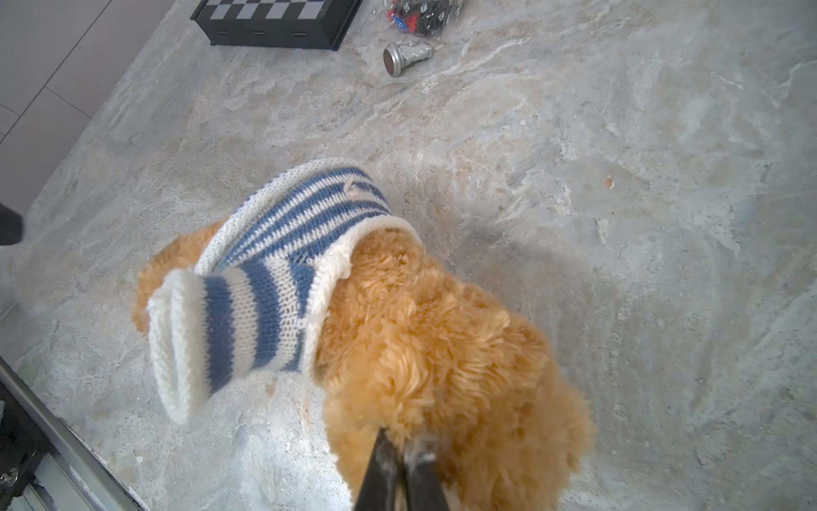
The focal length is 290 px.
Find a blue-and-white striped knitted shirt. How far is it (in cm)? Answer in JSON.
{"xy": [236, 313], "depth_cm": 10.7}
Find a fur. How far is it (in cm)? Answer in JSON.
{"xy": [438, 366], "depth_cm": 9.3}
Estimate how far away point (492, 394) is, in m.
0.09
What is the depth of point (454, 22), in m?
0.34
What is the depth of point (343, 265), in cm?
11.9
